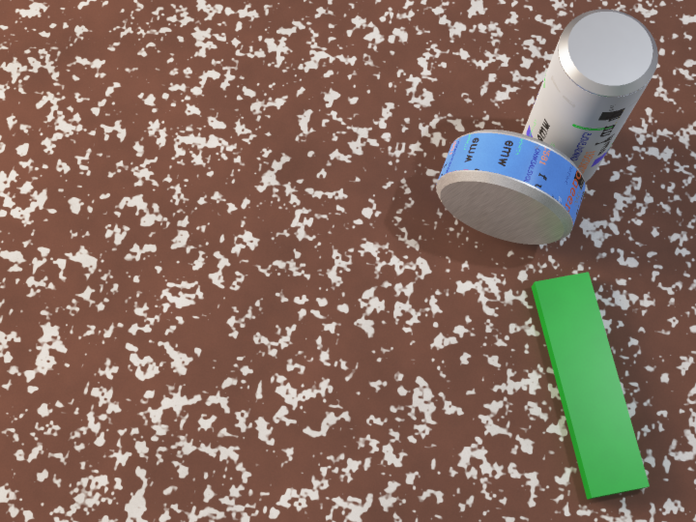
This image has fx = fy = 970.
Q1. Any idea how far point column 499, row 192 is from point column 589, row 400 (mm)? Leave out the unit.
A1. 137

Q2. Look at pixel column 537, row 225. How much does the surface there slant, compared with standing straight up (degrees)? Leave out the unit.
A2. 0

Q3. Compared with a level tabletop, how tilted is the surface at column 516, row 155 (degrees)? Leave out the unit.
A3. 6

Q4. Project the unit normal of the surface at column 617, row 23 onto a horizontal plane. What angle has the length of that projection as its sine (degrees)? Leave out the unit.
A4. 0

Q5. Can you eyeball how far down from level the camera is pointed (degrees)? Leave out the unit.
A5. 71

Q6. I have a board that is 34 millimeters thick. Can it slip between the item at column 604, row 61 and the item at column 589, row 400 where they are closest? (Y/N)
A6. Y

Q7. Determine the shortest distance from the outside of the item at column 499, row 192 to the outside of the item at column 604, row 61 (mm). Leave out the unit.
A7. 10

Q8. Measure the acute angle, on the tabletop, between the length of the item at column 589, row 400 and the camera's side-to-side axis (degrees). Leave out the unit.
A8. 79

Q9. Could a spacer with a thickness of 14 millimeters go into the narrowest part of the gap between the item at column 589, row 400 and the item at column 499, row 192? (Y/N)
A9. Y

